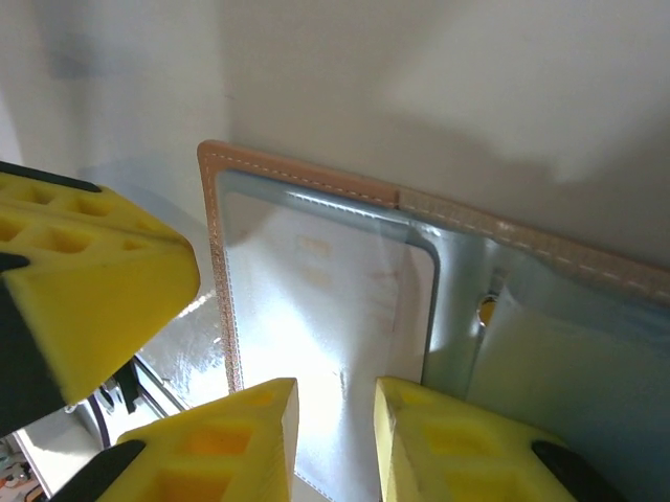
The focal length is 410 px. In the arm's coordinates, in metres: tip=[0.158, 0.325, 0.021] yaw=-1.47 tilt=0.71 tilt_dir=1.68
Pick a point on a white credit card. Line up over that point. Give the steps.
White credit card: at (335, 303)
Where the gripper would land: (362, 377)
Error right in the picture: about -0.008 m
Error up in the picture: about 0.018 m
Picture right, in the arm's axes = (cos(yaw), sin(yaw)) = (cos(-1.47), sin(-1.47)) = (0.101, -0.995)
Picture up, in the arm's axes = (-sin(yaw), cos(yaw)) = (0.995, 0.101)
Move = error right * picture right + error up * picture up = -0.008 * (0.101, -0.995) + 0.018 * (0.995, 0.101) = (0.017, 0.010) m
Target = tip + move = (0.158, 0.325) + (0.017, 0.010) = (0.175, 0.335) m
Distance to move = sqrt(0.017^2 + 0.010^2) = 0.01972 m
Lined up before the move (within 0.02 m)? 0.01972 < 0.02, so yes
